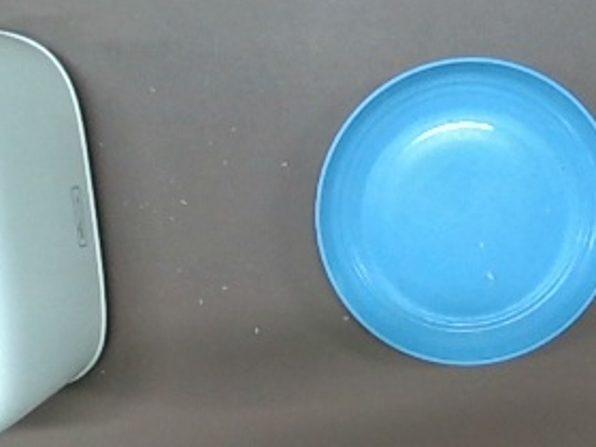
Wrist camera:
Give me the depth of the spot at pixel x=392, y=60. 546 millimeters
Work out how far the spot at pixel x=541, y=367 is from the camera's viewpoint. 558 millimeters
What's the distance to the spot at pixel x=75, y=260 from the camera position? 521 millimeters
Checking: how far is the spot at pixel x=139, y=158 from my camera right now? 567 millimeters
